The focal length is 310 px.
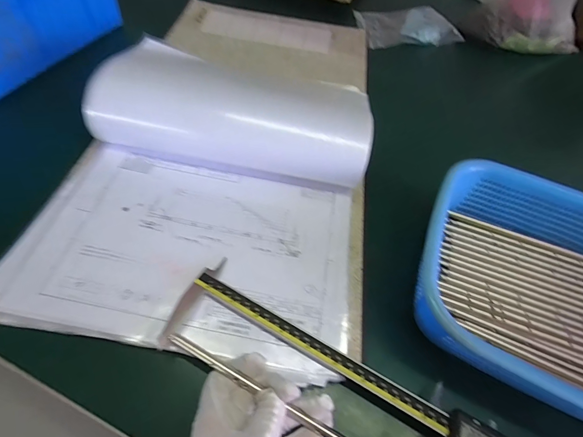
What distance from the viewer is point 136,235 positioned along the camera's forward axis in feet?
1.04

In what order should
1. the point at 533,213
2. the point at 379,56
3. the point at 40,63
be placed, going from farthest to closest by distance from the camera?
the point at 379,56 → the point at 40,63 → the point at 533,213

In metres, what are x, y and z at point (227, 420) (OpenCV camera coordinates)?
(-0.043, 0.136, 0.213)

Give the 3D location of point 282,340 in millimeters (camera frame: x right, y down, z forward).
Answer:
(-8, 106, 273)

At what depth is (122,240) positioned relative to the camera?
31.1cm

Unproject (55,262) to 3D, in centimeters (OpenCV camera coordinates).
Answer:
(-22.2, 4.1, 28.9)

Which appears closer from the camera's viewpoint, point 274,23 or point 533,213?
point 533,213

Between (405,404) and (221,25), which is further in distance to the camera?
(221,25)

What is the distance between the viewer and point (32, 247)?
0.29 m

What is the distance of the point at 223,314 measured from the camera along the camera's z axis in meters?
0.28

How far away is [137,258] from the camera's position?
0.30 meters

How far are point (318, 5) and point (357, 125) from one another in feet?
1.48

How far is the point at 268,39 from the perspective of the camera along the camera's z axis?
0.54 metres

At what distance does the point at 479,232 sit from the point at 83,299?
0.41 m

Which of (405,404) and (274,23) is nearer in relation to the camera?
(405,404)

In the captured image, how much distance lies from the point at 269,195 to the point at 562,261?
0.33 metres

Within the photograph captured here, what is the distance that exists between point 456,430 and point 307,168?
0.27 m

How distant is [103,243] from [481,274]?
0.38 meters

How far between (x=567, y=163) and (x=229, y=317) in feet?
2.11

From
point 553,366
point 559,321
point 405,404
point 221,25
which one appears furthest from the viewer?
point 221,25

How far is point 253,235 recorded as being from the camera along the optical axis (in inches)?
13.09

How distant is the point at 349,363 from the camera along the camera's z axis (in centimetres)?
26.5

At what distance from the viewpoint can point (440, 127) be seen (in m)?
0.72
